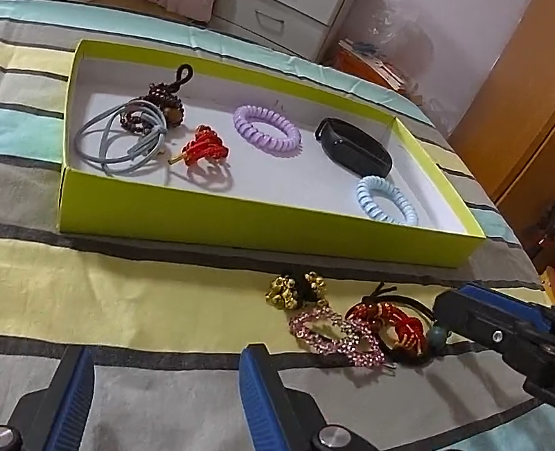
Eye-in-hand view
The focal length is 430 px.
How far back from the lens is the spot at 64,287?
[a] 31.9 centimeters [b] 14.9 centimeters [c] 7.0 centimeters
b
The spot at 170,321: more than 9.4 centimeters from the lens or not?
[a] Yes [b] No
a
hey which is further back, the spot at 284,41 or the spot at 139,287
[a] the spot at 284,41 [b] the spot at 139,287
a
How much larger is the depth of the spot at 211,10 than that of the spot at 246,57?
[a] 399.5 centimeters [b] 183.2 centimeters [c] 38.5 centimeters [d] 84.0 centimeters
d
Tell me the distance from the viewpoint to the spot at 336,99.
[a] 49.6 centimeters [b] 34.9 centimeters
b
